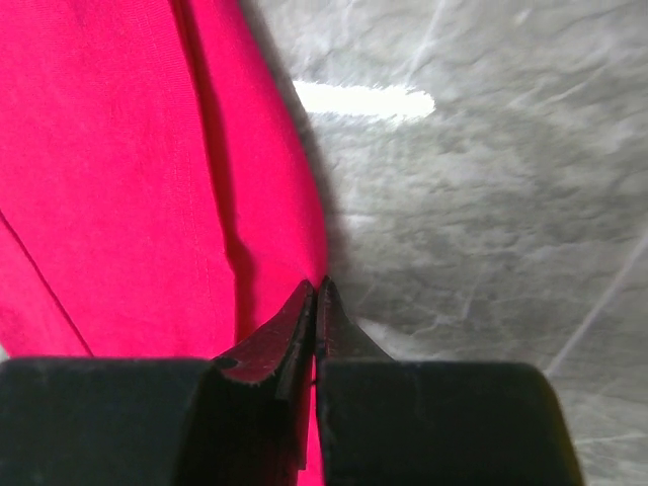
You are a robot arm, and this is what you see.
range to the point at column 44, row 160: 184 mm.
the point at column 45, row 192 vs the point at column 169, row 70 farther: The point at column 45, row 192.
depth of the point at column 278, row 376: 65 mm.
the point at column 339, row 154 depth from viewpoint: 131 mm.
depth to the point at column 139, row 141: 159 mm.
